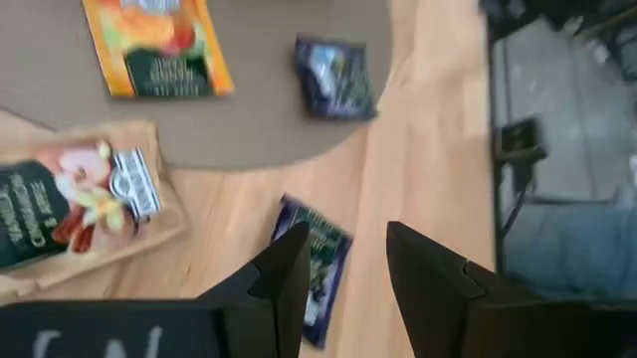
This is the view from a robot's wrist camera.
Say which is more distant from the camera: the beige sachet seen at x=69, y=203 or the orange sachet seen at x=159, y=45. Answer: I think the orange sachet.
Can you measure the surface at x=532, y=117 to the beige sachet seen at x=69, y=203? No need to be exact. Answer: roughly 0.43 meters
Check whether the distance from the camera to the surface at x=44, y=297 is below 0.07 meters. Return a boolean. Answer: False
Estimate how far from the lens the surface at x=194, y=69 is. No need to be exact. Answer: Looks like 0.19 meters.
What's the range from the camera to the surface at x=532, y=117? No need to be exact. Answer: Its depth is about 0.37 meters.
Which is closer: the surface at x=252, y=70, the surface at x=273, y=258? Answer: Should be the surface at x=273, y=258.
